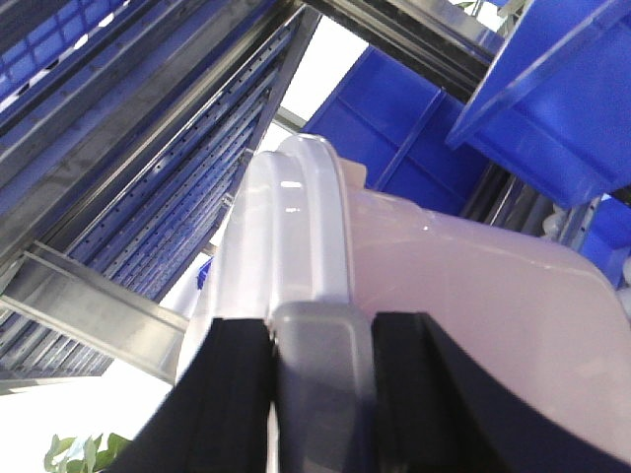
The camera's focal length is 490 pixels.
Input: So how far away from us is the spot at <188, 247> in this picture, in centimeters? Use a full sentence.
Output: Measured from the camera, the spot at <188, 247> is 164.9 cm away.
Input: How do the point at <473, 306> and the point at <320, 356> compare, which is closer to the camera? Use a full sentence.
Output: Between the point at <473, 306> and the point at <320, 356>, the one closer to the camera is the point at <320, 356>.
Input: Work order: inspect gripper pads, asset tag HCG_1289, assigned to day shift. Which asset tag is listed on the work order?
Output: The asset tag listed is HCG_1289.
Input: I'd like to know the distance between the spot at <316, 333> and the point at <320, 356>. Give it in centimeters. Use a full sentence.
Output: The Euclidean distance from the spot at <316, 333> to the point at <320, 356> measures 0.4 cm.
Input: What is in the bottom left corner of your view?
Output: It is some green leaves, seen against a bright white background.
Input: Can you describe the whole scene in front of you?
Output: A large, smooth, pale pinkish-white object fills the middle of the view, with dark gripper fingers at the bottom edge. Behind it, long metal rails run diagonally on the left, and there are bright blue panels toward the upper right. A little greenery shows against a white background at the lower left.
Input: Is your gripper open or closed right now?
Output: It is at least partly open, as the two dark fingers are apart with pale material between them.
